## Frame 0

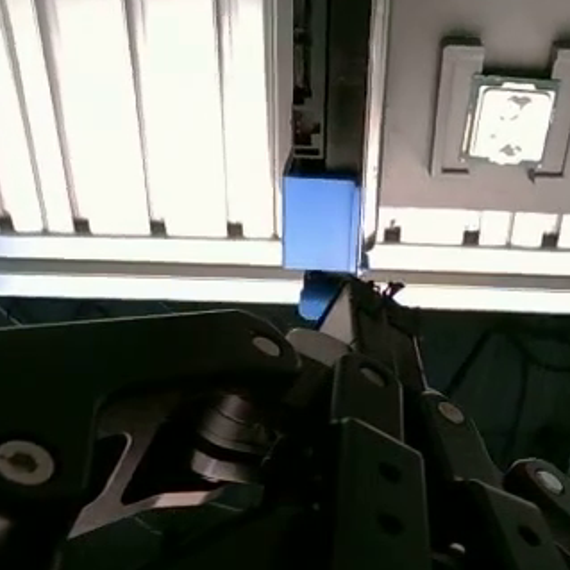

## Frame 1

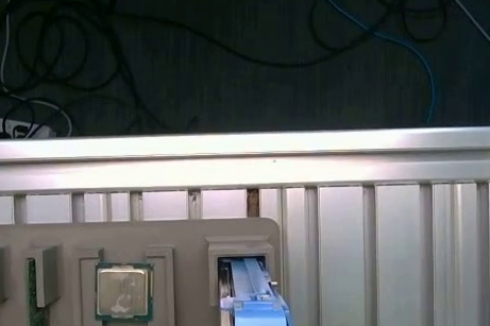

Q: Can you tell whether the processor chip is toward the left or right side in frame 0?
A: Right.
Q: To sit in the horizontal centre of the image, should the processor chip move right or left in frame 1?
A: Right.
